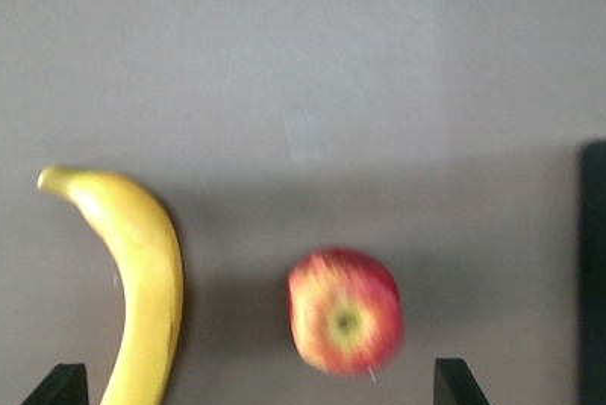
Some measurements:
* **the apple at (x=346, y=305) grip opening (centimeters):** 6.3
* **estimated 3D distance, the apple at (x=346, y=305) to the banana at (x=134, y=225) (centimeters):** 13.4
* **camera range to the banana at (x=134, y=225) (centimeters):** 35.1
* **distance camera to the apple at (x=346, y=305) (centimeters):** 33.1
